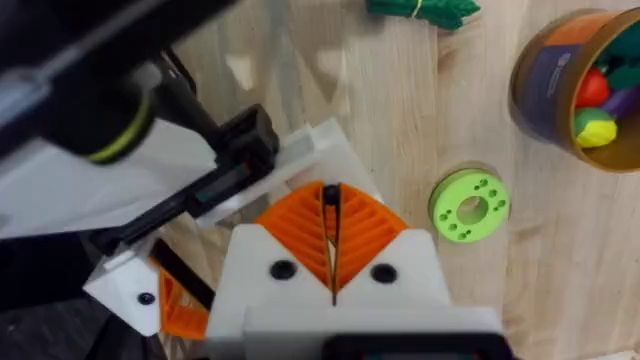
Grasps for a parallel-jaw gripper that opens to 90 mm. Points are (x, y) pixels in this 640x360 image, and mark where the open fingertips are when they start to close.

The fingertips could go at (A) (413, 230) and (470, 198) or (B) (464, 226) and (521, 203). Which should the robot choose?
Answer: A

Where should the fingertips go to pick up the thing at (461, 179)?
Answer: [[423, 191], [465, 202]]

